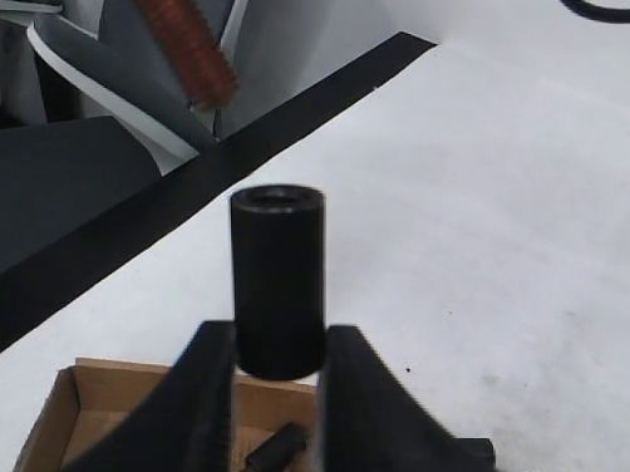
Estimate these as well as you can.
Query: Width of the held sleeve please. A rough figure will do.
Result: 17 millimetres.
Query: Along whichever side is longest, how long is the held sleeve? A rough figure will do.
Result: 37 millimetres.
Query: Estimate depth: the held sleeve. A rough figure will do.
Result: 111 millimetres.
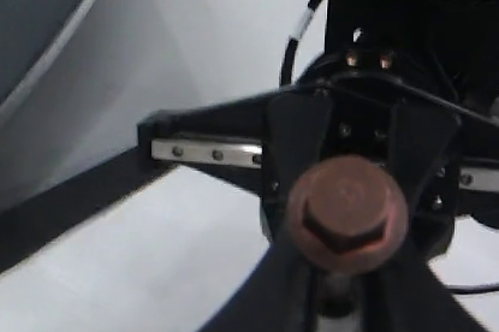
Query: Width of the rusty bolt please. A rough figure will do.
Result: 19 millimetres.
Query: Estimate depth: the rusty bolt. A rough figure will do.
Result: 88 millimetres.
